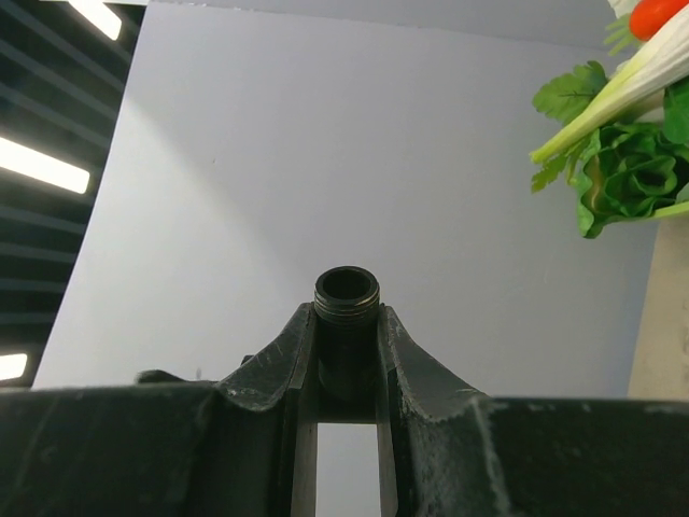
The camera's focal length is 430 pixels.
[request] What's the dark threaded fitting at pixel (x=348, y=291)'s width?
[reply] 20 millimeters
